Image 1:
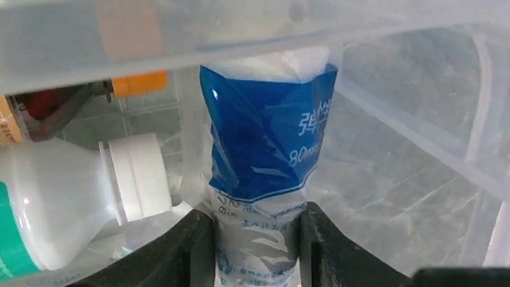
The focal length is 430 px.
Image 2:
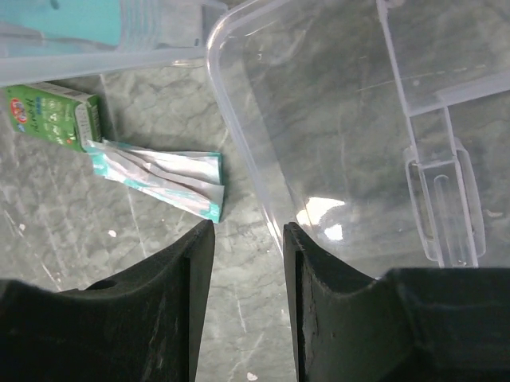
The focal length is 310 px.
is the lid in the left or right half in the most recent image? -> right
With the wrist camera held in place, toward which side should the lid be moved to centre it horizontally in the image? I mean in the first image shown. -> right
